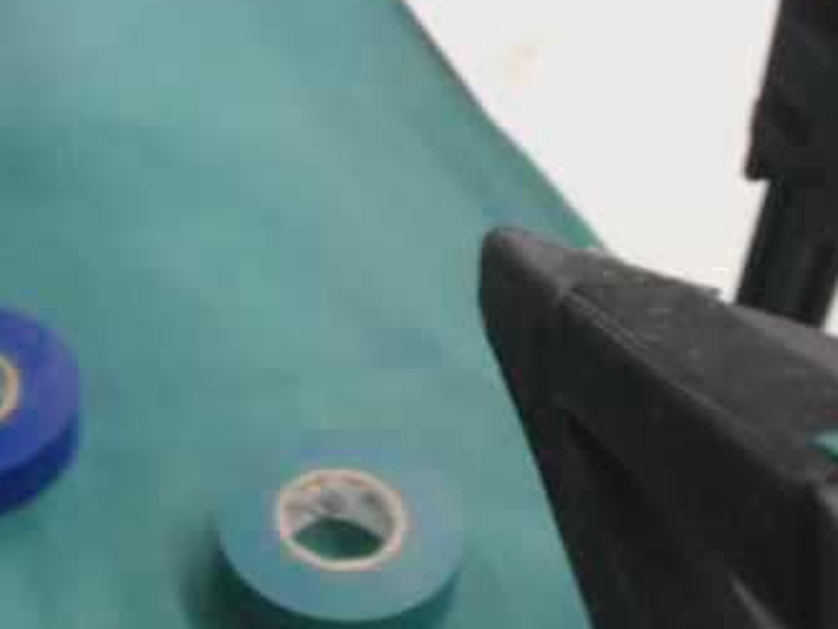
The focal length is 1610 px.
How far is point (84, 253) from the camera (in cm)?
58.3
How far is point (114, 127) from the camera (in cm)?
64.5
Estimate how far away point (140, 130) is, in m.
0.644
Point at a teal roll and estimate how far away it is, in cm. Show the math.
Location: (336, 529)
Edge pixels: (220, 546), (463, 546)
Size in pixels = 463 − 220 = 243 px
Physical size ≈ 7.0 cm
Distance = focal length × physical size ÷ size in pixels = 1610 × 7.0 ÷ 243 = 46.4 cm
